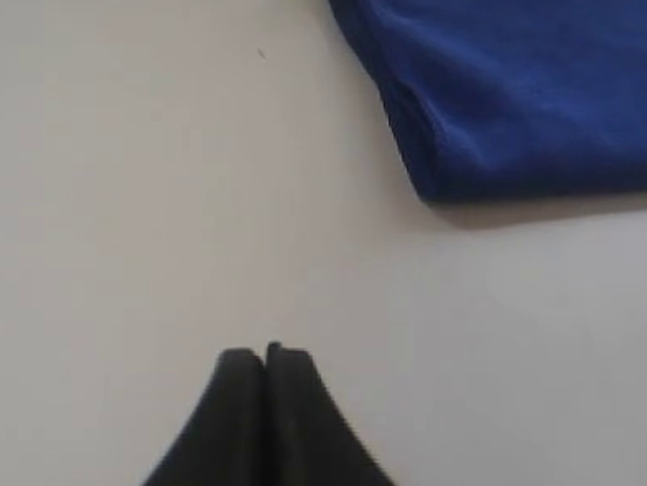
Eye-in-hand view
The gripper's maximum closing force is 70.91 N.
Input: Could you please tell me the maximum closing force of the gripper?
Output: The gripper's maximum closing force is 70.91 N.
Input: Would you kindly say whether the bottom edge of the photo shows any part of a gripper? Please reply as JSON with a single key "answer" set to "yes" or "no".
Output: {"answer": "yes"}
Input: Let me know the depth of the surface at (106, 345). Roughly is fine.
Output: It's roughly 0.29 metres from the lens.
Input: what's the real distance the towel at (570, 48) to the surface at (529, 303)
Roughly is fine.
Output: Just about 0.14 metres.
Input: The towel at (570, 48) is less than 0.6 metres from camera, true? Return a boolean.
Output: True
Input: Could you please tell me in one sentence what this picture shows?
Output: A folded blue cloth lies on a plain pale surface at the upper right, with the dark tips of a gripper at the bottom.
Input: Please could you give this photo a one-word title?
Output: Cloth
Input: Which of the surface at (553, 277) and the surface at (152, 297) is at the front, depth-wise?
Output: That would be the surface at (152, 297).
